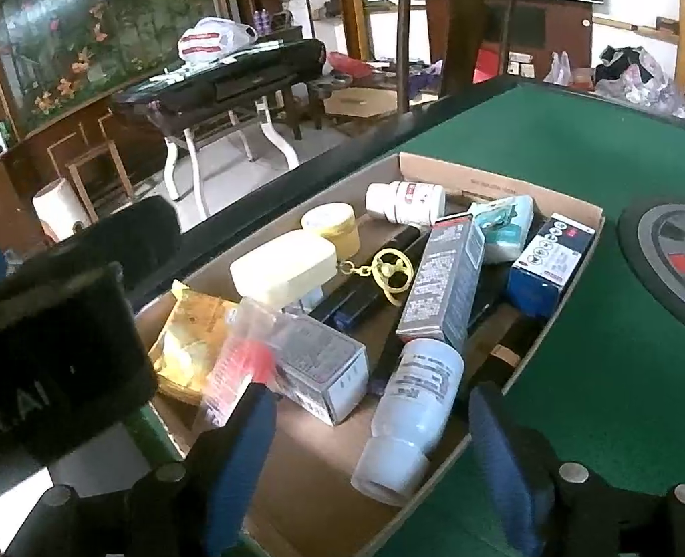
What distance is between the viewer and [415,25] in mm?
2202

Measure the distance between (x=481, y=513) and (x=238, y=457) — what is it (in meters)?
0.126

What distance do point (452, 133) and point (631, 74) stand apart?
4.794ft

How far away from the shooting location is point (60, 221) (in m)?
1.913

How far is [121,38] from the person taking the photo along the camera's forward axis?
2063 mm

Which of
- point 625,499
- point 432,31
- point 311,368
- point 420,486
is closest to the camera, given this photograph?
point 625,499

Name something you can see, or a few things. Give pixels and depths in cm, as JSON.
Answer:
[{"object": "green table", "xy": [625, 419], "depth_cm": 17.0}, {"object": "white bottle", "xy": [415, 406], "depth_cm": 16.4}]

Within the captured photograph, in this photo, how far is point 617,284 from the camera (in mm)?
244

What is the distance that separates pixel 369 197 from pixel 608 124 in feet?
1.366

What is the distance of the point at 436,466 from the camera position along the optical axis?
0.173 metres

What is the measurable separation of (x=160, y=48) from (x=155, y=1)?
1.167ft

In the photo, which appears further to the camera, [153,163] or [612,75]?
[153,163]

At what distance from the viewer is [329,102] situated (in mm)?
2471

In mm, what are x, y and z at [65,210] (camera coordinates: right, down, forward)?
(-1549, -387, 1899)

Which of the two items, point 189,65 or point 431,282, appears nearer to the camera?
point 431,282

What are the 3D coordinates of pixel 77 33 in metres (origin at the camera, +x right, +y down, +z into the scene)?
(-1.673, -1.527, 1.831)

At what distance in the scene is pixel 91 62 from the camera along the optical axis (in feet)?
6.517

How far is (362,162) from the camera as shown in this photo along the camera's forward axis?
43.7 cm
